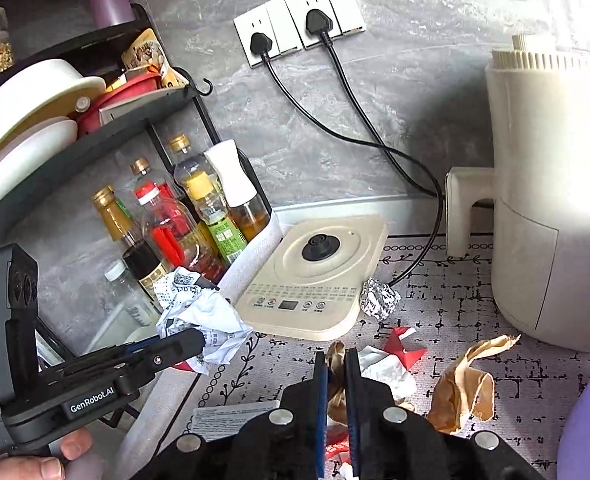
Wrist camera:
Q1. what is distance of the spot at pixel x=270, y=286 to the camera
(Unit: inches)
A1. 16.0 inches

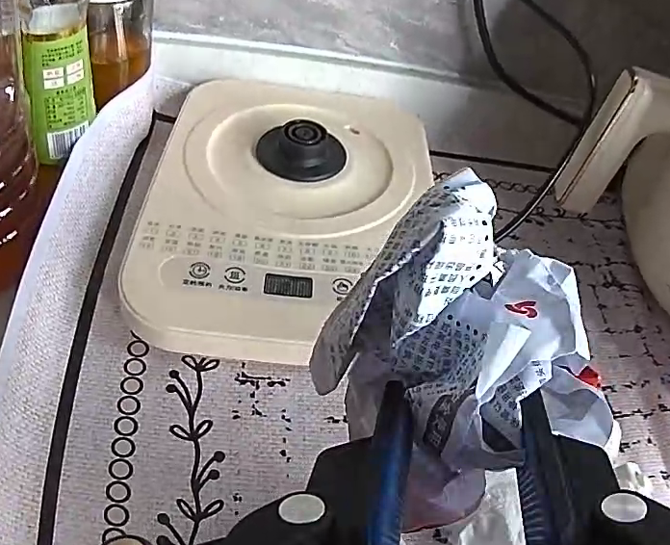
Q2. what is distance of the spot at pixel x=553, y=293 to the camera
(Unit: inches)
A2. 4.6 inches

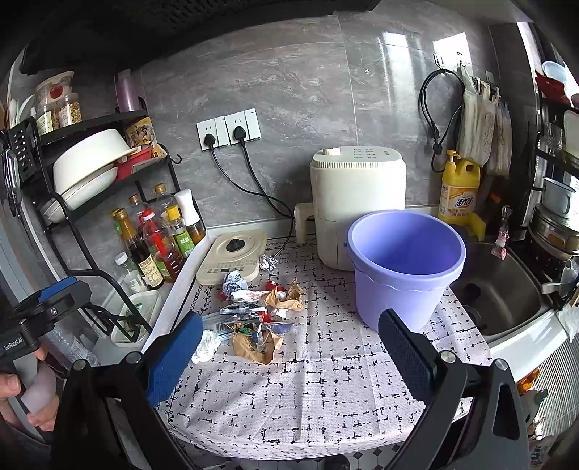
Q3. what is distance of the spot at pixel x=350, y=424 to the camera
(Unit: inches)
A3. 9.3 inches

